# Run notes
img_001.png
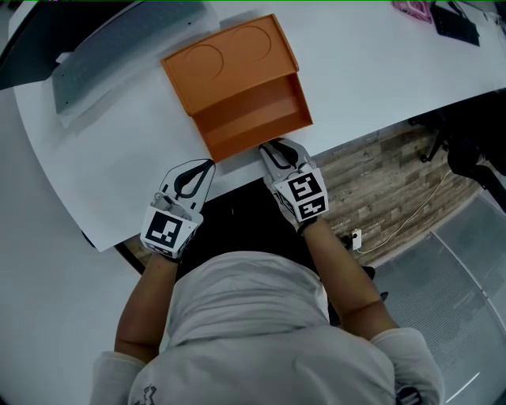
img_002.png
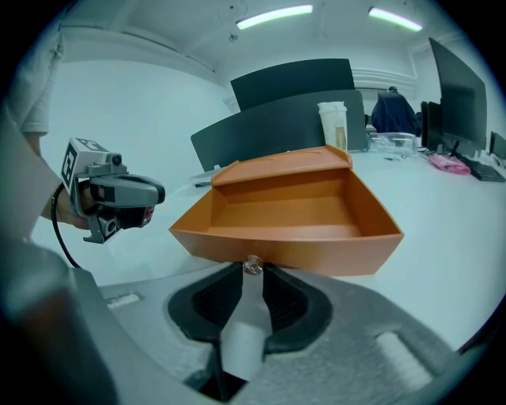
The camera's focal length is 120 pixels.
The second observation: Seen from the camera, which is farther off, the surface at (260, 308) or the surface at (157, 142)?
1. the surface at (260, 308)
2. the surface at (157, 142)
2.
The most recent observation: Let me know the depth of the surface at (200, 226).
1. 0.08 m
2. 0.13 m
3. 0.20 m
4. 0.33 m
3.
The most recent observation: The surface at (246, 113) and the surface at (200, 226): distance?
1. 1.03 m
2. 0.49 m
2.
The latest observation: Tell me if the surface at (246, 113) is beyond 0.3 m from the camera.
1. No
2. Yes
2.
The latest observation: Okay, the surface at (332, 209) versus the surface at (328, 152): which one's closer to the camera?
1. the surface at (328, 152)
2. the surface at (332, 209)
2.
